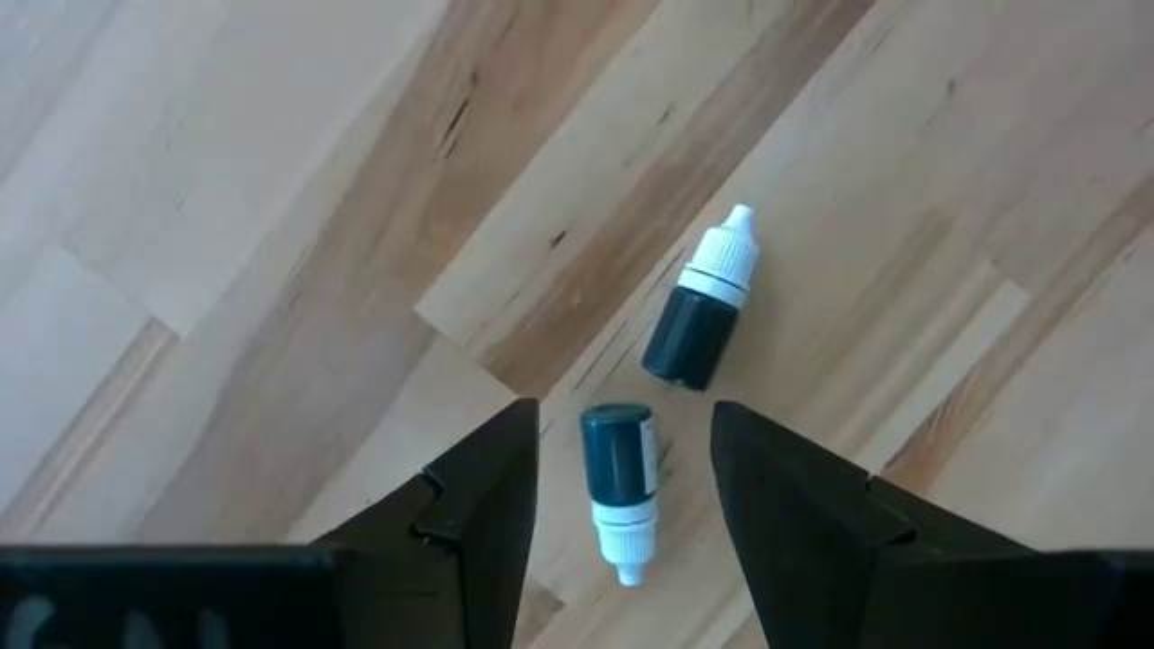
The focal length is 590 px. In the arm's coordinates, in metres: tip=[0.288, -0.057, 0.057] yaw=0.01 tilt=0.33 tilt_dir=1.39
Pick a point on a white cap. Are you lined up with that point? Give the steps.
White cap: at (626, 529)
Where the gripper would land: (605, 393)
Error right in the image ≈ 0.005 m
Error up in the image ≈ -0.034 m
Image right, in the arm's axes = (cos(yaw), sin(yaw)) = (cos(0.01), sin(0.01)) = (1.000, 0.010)
Image up, in the arm's axes = (-sin(yaw), cos(yaw)) = (-0.010, 1.000)
Move = error right × image right + error up × image up = 0.005 × (1.000, 0.010) + (-0.034) × (-0.010, 1.000) = (0.005, -0.034) m
New position = tip + move = (0.288, -0.057) + (0.005, -0.034) = (0.293, -0.091) m
Length of the move = √(0.005² + (-0.034)²) = 0.034 m
Lined up (within 0.02 m)? 0.034 ≥ 0.02, so no
